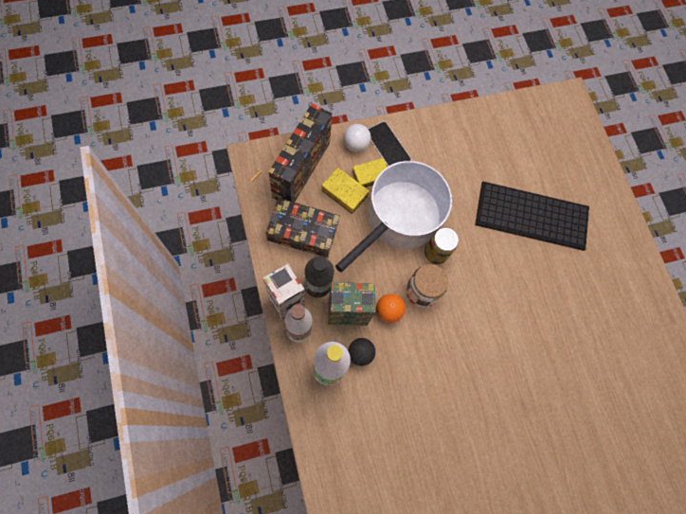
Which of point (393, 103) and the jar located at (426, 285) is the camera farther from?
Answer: Point (393, 103) is more distant.
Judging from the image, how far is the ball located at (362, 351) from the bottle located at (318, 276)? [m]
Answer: Around 0.21 metres.
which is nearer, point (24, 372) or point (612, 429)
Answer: Point (612, 429) is in front.
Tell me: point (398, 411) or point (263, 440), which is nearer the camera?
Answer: Point (398, 411), I think.
